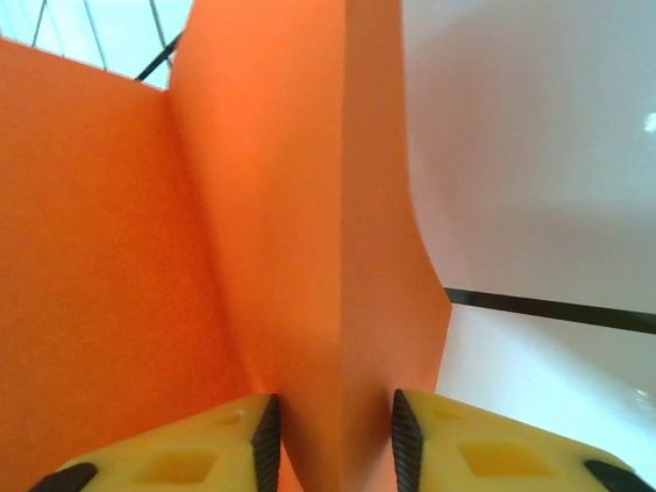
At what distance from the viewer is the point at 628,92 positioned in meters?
0.073

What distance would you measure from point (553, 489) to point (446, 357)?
68mm

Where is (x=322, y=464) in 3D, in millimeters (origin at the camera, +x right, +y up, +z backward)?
(-1, -40, -84)

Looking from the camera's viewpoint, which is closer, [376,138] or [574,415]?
[376,138]

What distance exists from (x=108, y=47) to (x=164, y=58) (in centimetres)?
8.2

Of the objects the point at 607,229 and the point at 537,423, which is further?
the point at 537,423

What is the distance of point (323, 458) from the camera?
84 mm

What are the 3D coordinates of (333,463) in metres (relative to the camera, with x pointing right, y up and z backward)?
(0.001, -0.039, -0.081)

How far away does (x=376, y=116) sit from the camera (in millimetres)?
68

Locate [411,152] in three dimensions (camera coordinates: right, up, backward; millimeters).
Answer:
(20, 23, -112)

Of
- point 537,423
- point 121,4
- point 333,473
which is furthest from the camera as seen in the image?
point 121,4

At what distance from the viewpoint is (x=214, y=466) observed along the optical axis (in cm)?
6.3

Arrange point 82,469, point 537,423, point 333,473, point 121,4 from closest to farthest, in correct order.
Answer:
1. point 82,469
2. point 333,473
3. point 537,423
4. point 121,4

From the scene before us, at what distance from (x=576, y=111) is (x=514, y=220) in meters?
0.025

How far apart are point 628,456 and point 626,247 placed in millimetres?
45

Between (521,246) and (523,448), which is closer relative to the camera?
(523,448)

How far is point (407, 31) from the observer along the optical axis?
0.102m

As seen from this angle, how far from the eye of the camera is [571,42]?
77mm

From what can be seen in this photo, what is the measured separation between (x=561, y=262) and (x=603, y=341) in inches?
0.68

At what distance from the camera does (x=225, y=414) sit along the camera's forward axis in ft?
0.258

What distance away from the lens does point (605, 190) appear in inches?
3.16

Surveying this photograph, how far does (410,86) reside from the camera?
0.106 meters
